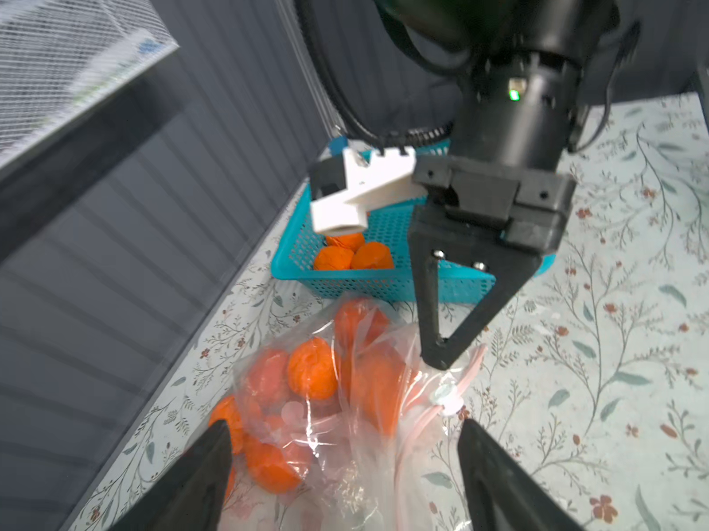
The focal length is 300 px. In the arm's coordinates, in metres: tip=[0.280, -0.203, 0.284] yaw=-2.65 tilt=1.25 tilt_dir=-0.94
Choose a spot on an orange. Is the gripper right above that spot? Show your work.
Orange: at (373, 257)
Going straight down, the gripper lands at: (456, 519)
Error right in the picture ≈ -0.036 m
Error up in the picture ≈ 0.271 m
Picture right, in the arm's axes = (cos(yaw), sin(yaw)) = (cos(-2.65), sin(-2.65)) = (-0.882, -0.472)
Picture up, in the arm's axes = (-sin(yaw), cos(yaw)) = (0.472, -0.882)
Move = error right × picture right + error up × picture up = -0.036 × (-0.882, -0.472) + 0.271 × (0.472, -0.882) = (0.160, -0.222) m
Target = tip + move = (0.280, -0.203) + (0.160, -0.222) = (0.440, -0.425) m
Length of the move = √(0.160² + (-0.222)²) = 0.274 m
Lined up (within 0.02 m)? 0.274 ≥ 0.02, so no
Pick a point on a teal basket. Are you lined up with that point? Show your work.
Teal basket: at (349, 279)
Going straight down, the gripper lands at: (456, 519)
Error right in the picture ≈ -0.062 m
Error up in the picture ≈ 0.216 m
Picture right, in the arm's axes = (cos(yaw), sin(yaw)) = (cos(-2.65), sin(-2.65)) = (-0.882, -0.472)
Picture up, in the arm's axes = (-sin(yaw), cos(yaw)) = (0.472, -0.882)
Move = error right × picture right + error up × picture up = -0.062 × (-0.882, -0.472) + 0.216 × (0.472, -0.882) = (0.157, -0.161) m
Target = tip + move = (0.280, -0.203) + (0.157, -0.161) = (0.437, -0.364) m
Length of the move = √(0.157² + (-0.161)²) = 0.225 m
Lined up (within 0.02 m)? 0.225 ≥ 0.02, so no
